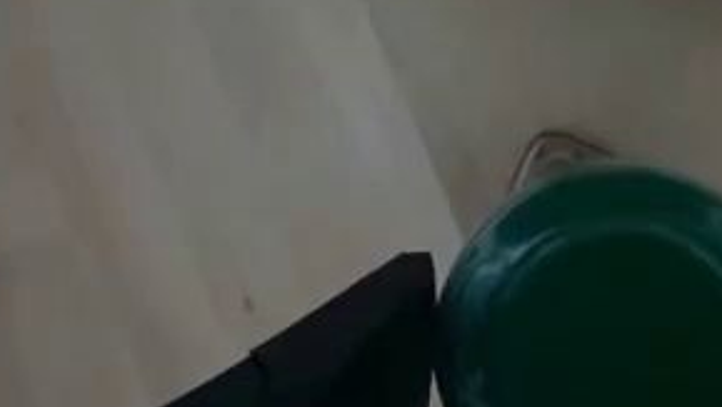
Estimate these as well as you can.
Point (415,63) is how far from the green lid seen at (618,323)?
roughly 121 millimeters
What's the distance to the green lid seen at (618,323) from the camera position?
The green lid seen at (618,323) sits about 85 millimeters away.
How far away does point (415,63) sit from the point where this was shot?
Maybe 196 millimeters.
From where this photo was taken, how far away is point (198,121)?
Its depth is about 373 millimeters.
